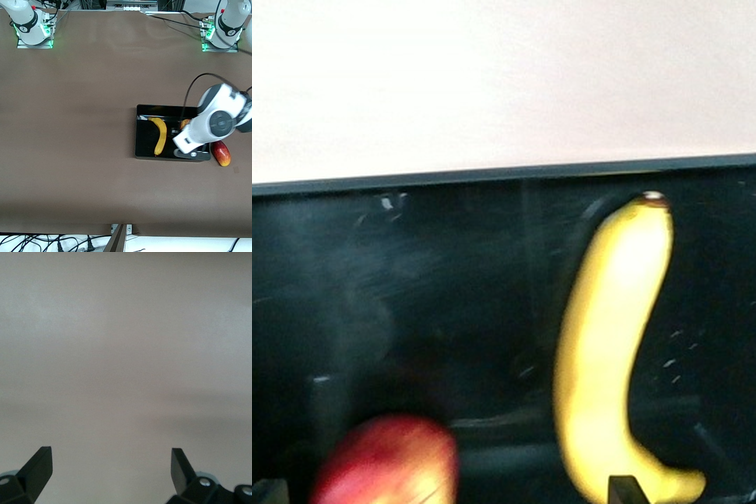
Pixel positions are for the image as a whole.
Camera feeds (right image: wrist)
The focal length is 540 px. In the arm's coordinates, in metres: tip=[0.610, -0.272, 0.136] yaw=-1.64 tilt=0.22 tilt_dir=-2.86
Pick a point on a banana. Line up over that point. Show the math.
Banana: pixel (615, 349)
Going straight down, the gripper lands at: (446, 322)
Error right in the image ≈ 0.087 m
Error up in the image ≈ -0.007 m
Image right, in the arm's axes = (cos(yaw), sin(yaw)) = (cos(-1.64), sin(-1.64)) = (-0.069, -0.998)
Image up, in the arm's axes = (-sin(yaw), cos(yaw)) = (0.998, -0.069)
Move = error right * image right + error up * image up = 0.087 * (-0.069, -0.998) + (-0.007) * (0.998, -0.069) = (-0.013, -0.086) m
Target = tip + move = (0.610, -0.272) + (-0.013, -0.086) = (0.597, -0.358) m
Length of the move = sqrt((-0.013)^2 + (-0.086)^2) = 0.087 m
Lined up to begin with (within 0.02 m)? 0.087 >= 0.02, so no
